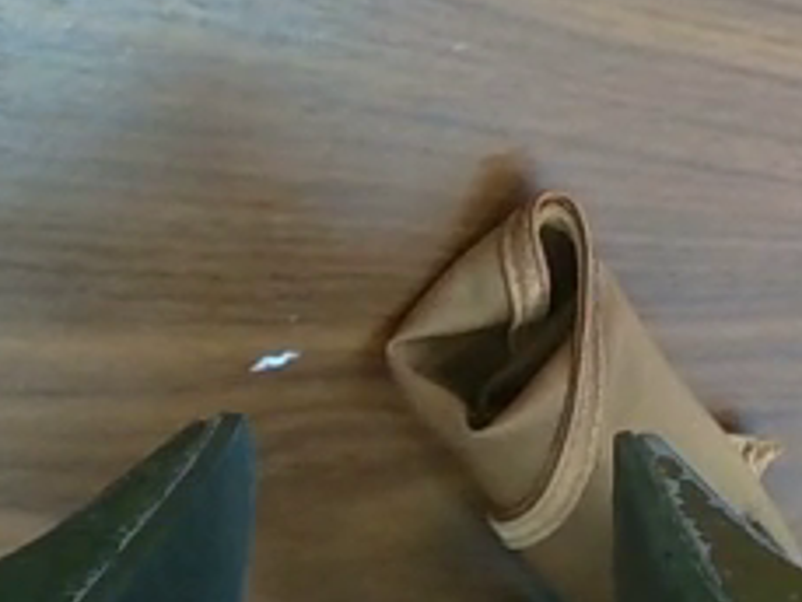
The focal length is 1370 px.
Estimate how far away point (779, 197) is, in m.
0.304
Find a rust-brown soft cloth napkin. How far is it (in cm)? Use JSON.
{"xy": [523, 355], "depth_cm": 27.1}
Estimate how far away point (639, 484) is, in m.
0.123
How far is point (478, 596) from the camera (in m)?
0.323
